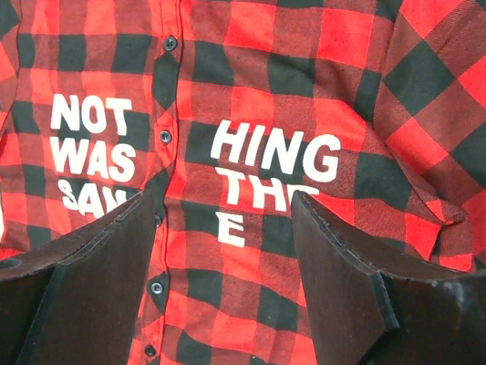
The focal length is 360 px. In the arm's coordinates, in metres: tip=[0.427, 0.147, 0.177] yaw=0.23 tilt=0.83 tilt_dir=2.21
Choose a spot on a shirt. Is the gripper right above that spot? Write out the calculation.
Shirt: at (301, 57)
Where the gripper would land: (301, 156)
Error right in the picture ≈ -0.004 m
Error up in the picture ≈ 0.075 m
Picture right, in the arm's axes = (cos(yaw), sin(yaw)) = (cos(0.23), sin(0.23)) = (0.974, 0.228)
Picture up, in the arm's axes = (-sin(yaw), cos(yaw)) = (-0.228, 0.974)
Move = error right × picture right + error up × picture up = -0.004 × (0.974, 0.228) + 0.075 × (-0.228, 0.974) = (-0.021, 0.072) m
Goal = tip + move = (0.427, 0.147) + (-0.021, 0.072) = (0.406, 0.219) m
Length of the move = √((-0.021)² + 0.072²) = 0.075 m
Lined up (within 0.02 m)? 0.075 ≥ 0.02, so no
